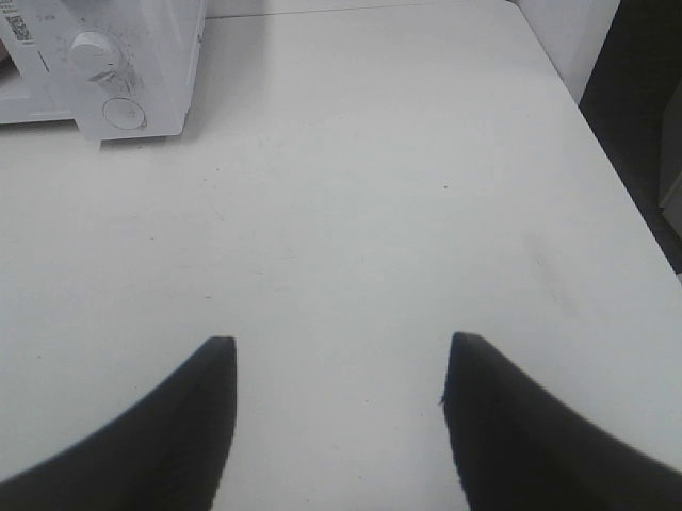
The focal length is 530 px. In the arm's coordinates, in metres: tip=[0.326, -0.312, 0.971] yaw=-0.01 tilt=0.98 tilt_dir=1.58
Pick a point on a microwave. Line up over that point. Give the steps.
Microwave: at (129, 63)
Where the gripper would land: below the picture
Error right in the picture ≈ -0.174 m
Error up in the picture ≈ 0.336 m
Picture right, in the arm's axes = (cos(yaw), sin(yaw)) = (cos(-0.01), sin(-0.01)) = (1.000, -0.010)
Picture up, in the arm's axes = (-sin(yaw), cos(yaw)) = (0.010, 1.000)
Move = error right · picture right + error up · picture up = -0.174 · (1.000, -0.010) + 0.336 · (0.010, 1.000) = (-0.171, 0.338) m
New position = tip + move = (0.326, -0.312) + (-0.171, 0.338) = (0.155, 0.026) m
Length of the move = √((-0.171)² + 0.338²) = 0.379 m
Lined up before the move (within 0.02 m)? 0.379 ≥ 0.02, so no
